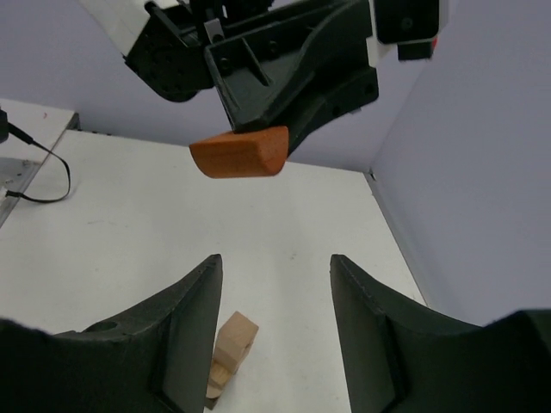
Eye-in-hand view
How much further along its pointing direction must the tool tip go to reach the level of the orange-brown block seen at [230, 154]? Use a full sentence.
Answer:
Along the tool axis, the orange-brown block seen at [230, 154] sits beyond the tool tip by 0.030 metres.
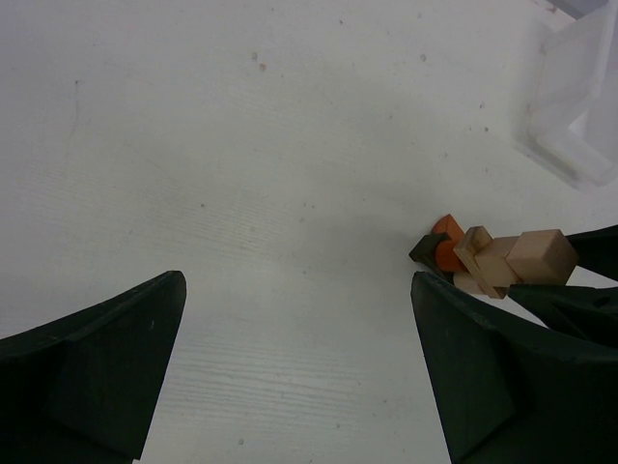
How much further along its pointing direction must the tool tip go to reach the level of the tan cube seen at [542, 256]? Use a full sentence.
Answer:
Along the tool axis, the tan cube seen at [542, 256] sits beyond the tool tip by 0.082 metres.
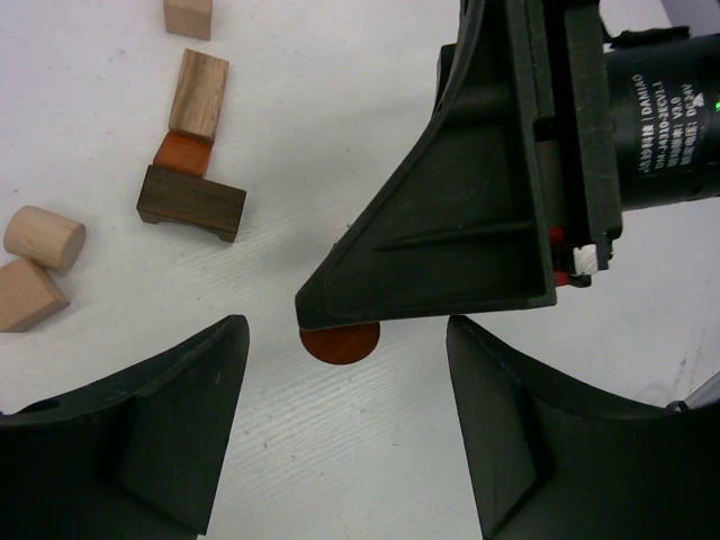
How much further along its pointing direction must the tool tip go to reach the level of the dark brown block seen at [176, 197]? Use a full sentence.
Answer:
Along the tool axis, the dark brown block seen at [176, 197] sits beyond the tool tip by 0.131 metres.
